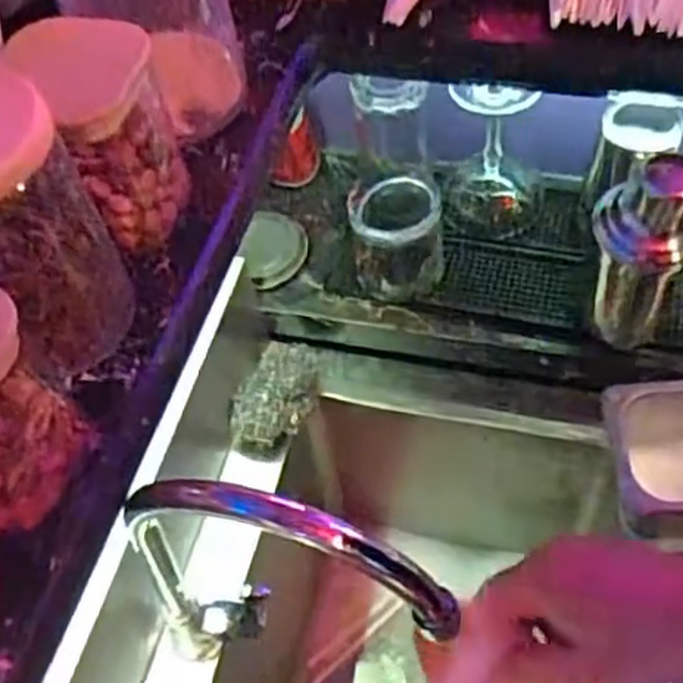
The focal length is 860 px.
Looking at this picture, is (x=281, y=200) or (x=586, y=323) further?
(x=281, y=200)

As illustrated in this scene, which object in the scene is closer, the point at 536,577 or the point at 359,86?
the point at 536,577

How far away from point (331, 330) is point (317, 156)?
0.181 meters

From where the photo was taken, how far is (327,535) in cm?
39.4

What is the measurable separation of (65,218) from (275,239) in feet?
1.294

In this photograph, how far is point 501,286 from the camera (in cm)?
76.4

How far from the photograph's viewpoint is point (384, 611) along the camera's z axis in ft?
3.162

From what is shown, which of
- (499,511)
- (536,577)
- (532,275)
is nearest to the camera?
(536,577)

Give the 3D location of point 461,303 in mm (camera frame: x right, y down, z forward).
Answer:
(105, -33, 752)

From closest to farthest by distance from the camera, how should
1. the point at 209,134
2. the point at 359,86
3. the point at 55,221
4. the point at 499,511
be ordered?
the point at 55,221 < the point at 209,134 < the point at 359,86 < the point at 499,511

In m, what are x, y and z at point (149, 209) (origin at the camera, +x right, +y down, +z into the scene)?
(-0.113, -0.078, 0.511)

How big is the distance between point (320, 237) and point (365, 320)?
0.108 metres

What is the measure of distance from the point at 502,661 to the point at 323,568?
48.5 cm

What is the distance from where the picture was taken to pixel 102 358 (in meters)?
0.466

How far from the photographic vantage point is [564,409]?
0.787m

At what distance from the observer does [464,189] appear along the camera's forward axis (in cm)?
79.1

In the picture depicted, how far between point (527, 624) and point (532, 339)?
29.3 centimetres

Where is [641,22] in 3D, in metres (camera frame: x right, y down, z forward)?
(0.201, -0.214, 0.575)

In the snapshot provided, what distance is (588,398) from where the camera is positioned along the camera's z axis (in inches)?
30.28

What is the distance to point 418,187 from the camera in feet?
2.464

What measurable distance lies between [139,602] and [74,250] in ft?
1.154

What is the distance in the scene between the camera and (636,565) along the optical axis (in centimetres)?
49.3

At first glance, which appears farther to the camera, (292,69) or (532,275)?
(532,275)
